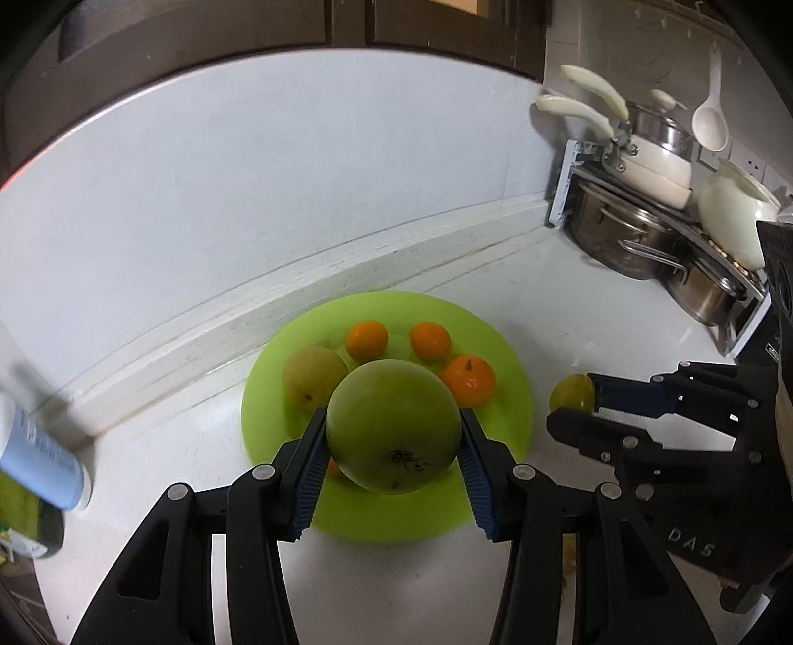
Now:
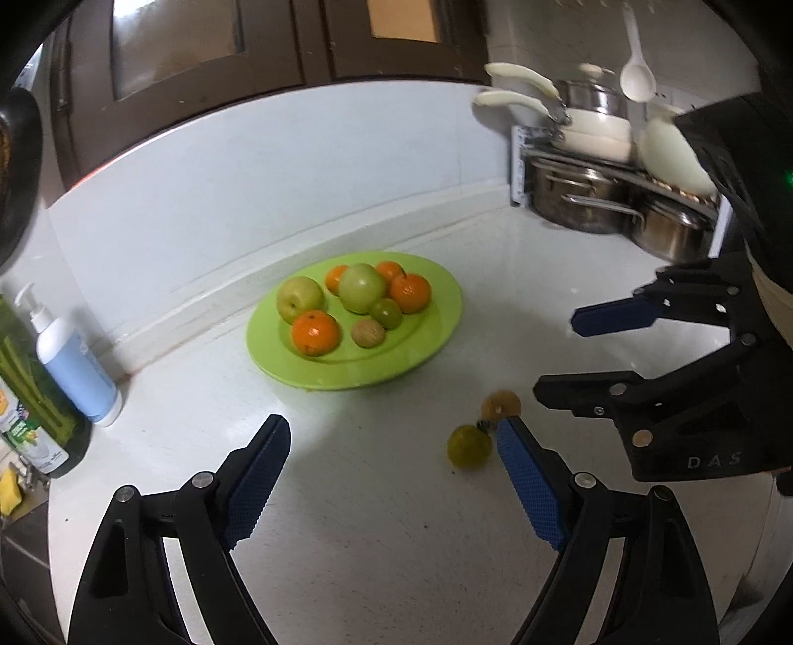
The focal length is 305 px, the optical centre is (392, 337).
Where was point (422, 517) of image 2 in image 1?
out of view
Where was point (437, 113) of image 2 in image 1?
[494, 111]
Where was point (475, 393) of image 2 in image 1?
hidden
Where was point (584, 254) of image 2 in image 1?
[628, 309]
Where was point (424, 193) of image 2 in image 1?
[463, 209]
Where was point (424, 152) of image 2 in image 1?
[472, 158]
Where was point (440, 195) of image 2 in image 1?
[479, 212]
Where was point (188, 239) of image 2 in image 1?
[148, 271]
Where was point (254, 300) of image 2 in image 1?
[244, 349]
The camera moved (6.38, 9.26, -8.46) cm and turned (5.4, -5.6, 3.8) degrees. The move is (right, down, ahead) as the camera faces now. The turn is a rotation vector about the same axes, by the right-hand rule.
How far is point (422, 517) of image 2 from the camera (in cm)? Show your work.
Same point in image 1: out of view, so can't triangulate
Depth: about 16.0 cm
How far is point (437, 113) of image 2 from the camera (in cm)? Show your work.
Same point in image 1: (494, 111)
Lens distortion: too large to triangulate
Depth: about 37.5 cm
